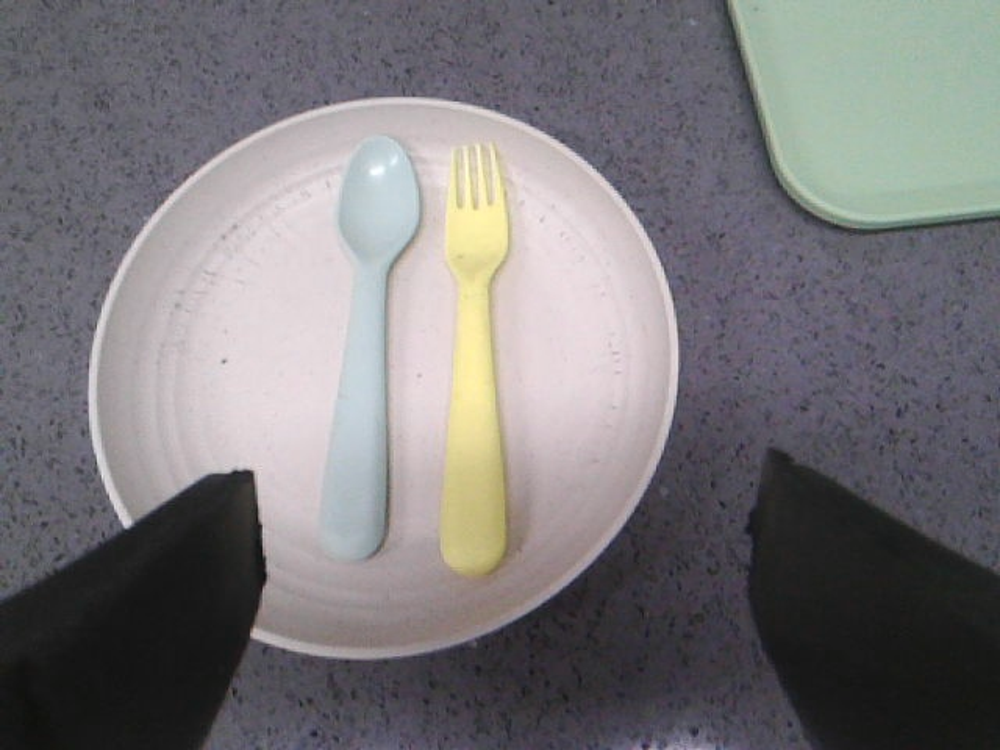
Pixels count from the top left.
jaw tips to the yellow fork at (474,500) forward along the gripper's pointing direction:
126 mm
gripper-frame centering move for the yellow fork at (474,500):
left: 7 mm, then down: 68 mm
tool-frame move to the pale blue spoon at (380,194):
left: 45 mm, then up: 20 mm, then forward: 211 mm
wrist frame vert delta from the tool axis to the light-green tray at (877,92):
up: 56 mm
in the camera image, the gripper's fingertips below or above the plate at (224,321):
below
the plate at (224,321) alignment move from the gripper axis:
left: 104 mm, then down: 24 mm
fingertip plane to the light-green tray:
245 mm
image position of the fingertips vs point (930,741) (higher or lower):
higher
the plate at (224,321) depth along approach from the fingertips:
186 mm
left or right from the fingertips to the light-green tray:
right
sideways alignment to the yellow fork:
left: 7 mm
